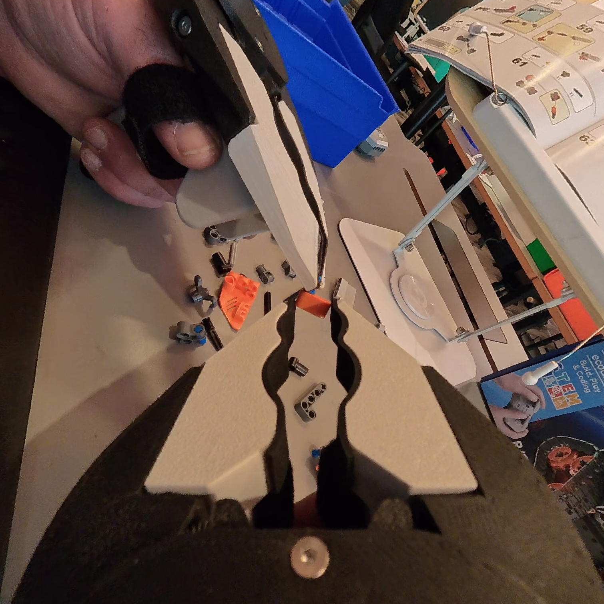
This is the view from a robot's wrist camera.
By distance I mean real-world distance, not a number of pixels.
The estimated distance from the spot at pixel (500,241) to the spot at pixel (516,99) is one hundred seventy-six centimetres.
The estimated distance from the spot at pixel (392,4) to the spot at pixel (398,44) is twenty-seven centimetres.
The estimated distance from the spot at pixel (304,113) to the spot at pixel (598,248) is thirty centimetres.
